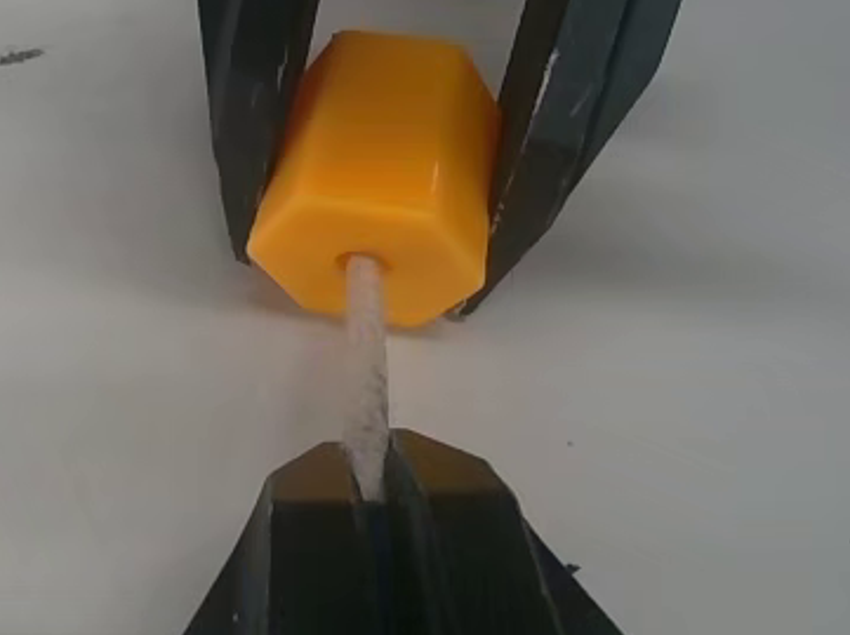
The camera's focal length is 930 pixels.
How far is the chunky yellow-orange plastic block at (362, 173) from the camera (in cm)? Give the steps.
Physical span ≈ 2.8 cm
Endpoints: (280, 158), (488, 196)
Apparent span = sqrt((488 - 280)^2 + (196 - 158)^2) = 211 px
Distance = focal length * physical span / apparent span = 930 * 2.8 / 211 = 12.3 cm
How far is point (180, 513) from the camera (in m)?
0.122
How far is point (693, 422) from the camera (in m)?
0.130
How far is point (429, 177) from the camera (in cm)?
11.2
